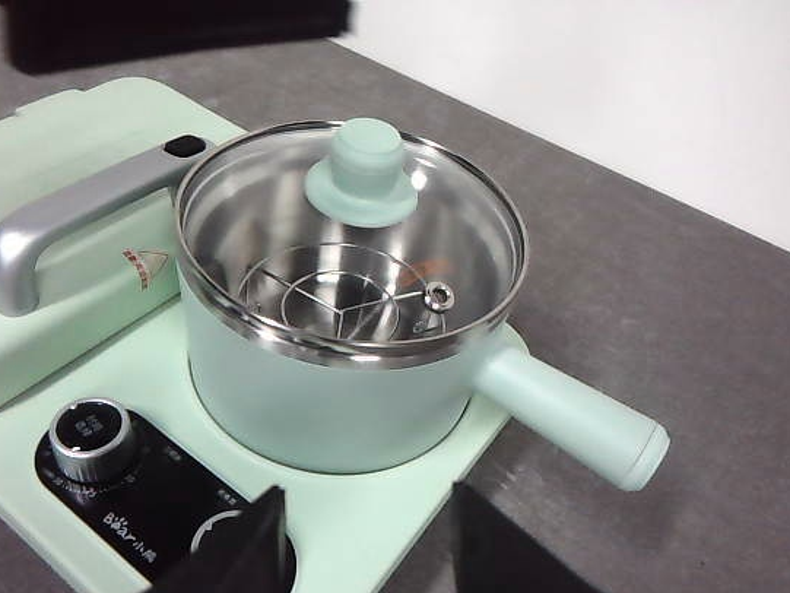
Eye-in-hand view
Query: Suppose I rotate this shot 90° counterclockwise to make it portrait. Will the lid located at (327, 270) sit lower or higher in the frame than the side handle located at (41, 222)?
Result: Higher
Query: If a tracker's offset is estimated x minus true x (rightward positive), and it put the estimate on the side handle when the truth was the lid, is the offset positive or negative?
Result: Negative
